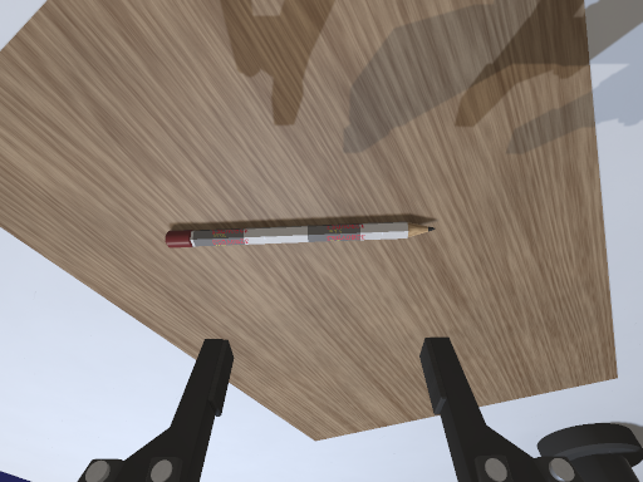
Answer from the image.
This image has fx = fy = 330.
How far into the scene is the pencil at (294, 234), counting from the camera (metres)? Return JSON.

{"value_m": 0.178}

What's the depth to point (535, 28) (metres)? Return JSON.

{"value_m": 0.124}

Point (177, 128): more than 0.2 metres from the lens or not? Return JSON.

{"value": false}

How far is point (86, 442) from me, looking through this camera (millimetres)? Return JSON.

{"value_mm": 397}

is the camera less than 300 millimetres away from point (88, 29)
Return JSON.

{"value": true}

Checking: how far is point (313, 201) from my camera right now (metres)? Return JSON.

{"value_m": 0.174}

